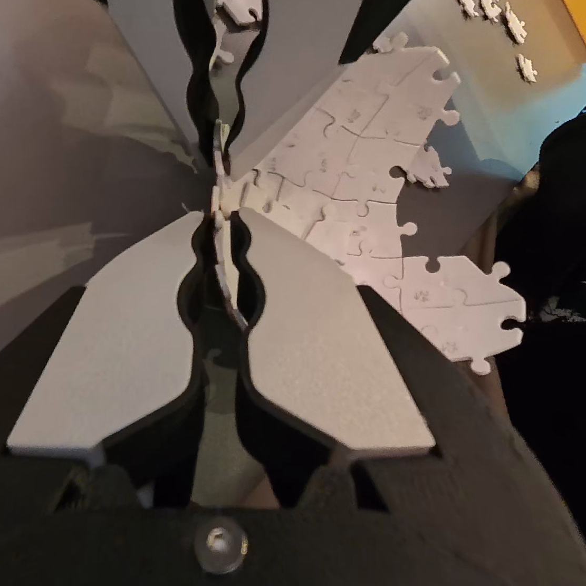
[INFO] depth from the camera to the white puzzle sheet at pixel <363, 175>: 18.3 centimeters
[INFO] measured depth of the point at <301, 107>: 11.0 centimeters
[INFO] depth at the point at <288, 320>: 8.7 centimeters
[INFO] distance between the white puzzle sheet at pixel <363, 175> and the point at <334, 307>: 10.7 centimeters
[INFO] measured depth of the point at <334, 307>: 9.2 centimeters
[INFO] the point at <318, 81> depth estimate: 10.1 centimeters
